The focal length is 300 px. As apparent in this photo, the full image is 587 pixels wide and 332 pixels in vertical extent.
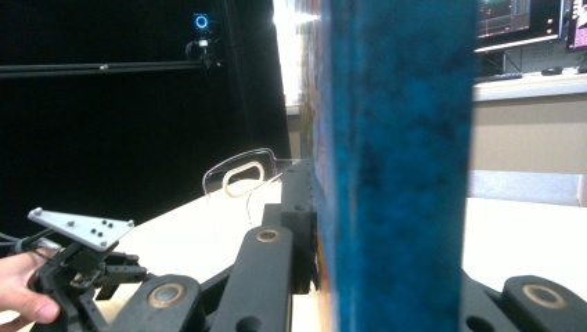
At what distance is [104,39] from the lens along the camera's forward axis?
126.4 cm

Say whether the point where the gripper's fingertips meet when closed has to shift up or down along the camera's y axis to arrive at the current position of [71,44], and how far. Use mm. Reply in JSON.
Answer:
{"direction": "up", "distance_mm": 484}

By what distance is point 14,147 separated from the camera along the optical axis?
3.512ft

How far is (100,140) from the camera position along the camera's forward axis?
1283 millimetres

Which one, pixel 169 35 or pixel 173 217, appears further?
pixel 169 35

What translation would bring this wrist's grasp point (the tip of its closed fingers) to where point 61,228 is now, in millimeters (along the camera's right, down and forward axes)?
(-226, 52, 168)

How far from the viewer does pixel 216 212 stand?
1.345 feet

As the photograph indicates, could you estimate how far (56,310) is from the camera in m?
0.272

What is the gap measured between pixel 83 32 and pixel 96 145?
459 mm

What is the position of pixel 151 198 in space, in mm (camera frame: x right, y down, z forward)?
(-695, 160, 1476)

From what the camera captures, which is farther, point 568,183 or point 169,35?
point 568,183

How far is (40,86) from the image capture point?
1.112 metres

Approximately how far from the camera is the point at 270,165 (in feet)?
1.587

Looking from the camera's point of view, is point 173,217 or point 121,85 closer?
point 173,217

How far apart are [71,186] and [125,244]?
87.4cm

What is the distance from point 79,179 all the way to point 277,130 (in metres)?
0.998

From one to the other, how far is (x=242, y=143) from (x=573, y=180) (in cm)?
207.0

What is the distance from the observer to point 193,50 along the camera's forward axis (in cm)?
156.9

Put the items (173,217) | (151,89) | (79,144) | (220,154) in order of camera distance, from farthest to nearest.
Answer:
(220,154), (151,89), (79,144), (173,217)

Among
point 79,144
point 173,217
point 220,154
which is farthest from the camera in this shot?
point 220,154

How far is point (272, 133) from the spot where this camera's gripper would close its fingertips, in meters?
1.692

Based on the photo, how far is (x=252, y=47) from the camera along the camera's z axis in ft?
5.394

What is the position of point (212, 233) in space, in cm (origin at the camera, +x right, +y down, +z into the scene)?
(-14.9, 12.4, 55.8)

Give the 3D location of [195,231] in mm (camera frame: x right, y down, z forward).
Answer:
(-185, 125, 572)

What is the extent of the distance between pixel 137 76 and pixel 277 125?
75.9 cm

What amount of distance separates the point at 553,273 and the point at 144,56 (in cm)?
158.0

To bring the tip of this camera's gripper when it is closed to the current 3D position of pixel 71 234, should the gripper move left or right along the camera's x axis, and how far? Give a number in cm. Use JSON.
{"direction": "left", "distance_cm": 22.1}
